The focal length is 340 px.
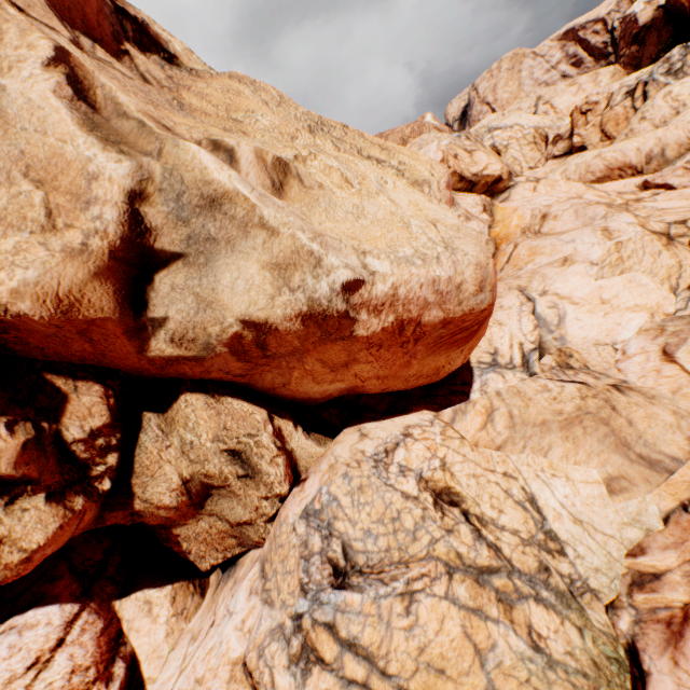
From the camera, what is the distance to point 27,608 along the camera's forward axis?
8.69 m

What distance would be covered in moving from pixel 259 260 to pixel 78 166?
3.13m

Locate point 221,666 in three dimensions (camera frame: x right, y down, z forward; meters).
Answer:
(-2.29, 5.97, 6.40)

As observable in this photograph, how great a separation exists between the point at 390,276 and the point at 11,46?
7218 millimetres

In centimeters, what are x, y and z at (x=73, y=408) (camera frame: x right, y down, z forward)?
(-519, 121, 661)

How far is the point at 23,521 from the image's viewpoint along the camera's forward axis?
5.92m

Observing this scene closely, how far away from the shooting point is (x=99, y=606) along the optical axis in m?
9.48

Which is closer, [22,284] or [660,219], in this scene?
[22,284]

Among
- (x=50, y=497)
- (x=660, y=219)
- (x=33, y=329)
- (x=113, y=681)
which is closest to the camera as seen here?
(x=33, y=329)

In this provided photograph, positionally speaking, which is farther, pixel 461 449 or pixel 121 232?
pixel 461 449

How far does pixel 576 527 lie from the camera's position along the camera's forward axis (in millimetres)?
7324

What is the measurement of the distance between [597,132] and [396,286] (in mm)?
40354

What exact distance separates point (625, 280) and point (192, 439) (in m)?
13.2

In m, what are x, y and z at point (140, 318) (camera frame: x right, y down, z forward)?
(-3.62, -0.47, 6.12)

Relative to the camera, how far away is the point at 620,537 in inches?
285

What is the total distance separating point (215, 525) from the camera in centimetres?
899

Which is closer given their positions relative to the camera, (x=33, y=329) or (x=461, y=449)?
(x=33, y=329)

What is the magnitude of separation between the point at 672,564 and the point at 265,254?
373 inches

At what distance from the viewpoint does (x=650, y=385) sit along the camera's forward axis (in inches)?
342

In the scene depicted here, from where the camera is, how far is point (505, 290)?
11.9m

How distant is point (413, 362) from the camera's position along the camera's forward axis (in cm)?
746

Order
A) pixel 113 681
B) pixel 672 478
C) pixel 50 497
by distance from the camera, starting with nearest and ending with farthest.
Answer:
1. pixel 50 497
2. pixel 672 478
3. pixel 113 681

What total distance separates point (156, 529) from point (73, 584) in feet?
8.21
